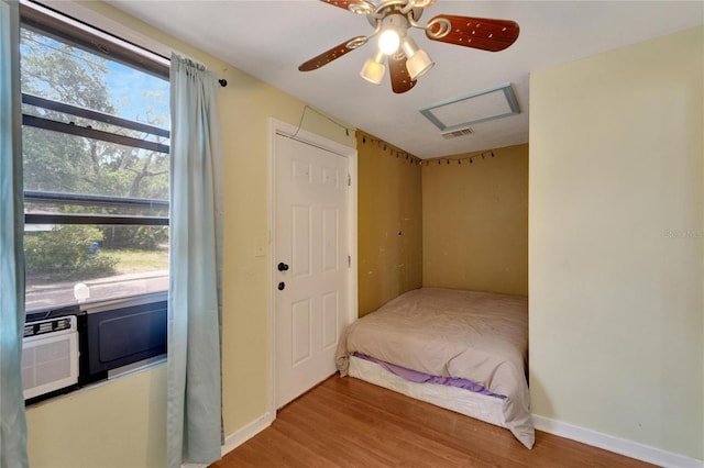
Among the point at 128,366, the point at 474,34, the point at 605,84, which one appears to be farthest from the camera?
the point at 605,84

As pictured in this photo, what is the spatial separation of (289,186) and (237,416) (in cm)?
163

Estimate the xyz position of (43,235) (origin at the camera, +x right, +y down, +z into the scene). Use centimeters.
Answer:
(-127, 1, 122)

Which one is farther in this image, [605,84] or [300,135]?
[300,135]

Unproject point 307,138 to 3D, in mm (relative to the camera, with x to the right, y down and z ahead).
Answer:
(-368, -786, 2459)

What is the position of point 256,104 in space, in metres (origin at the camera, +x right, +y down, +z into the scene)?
(-0.65, -0.89, 2.04)

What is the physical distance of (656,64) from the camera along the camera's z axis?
5.49 feet

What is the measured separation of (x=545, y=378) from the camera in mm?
1979

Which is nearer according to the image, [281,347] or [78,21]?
[78,21]

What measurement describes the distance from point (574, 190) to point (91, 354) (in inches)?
109

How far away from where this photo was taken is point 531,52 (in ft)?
5.79

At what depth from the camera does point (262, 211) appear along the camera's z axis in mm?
2090

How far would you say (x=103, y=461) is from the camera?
53.5 inches

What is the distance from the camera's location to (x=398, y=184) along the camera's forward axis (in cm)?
382

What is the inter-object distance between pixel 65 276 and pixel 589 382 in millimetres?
2868

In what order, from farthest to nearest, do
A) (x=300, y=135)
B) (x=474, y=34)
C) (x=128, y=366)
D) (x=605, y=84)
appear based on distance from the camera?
(x=300, y=135), (x=605, y=84), (x=128, y=366), (x=474, y=34)

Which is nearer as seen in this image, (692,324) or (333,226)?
(692,324)

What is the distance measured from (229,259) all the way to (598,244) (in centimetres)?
229

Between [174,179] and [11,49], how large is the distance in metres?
0.66

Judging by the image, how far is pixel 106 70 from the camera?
140 centimetres

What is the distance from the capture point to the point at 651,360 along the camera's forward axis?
1.70 meters

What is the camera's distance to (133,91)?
1.48 meters

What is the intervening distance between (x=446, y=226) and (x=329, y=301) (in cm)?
232
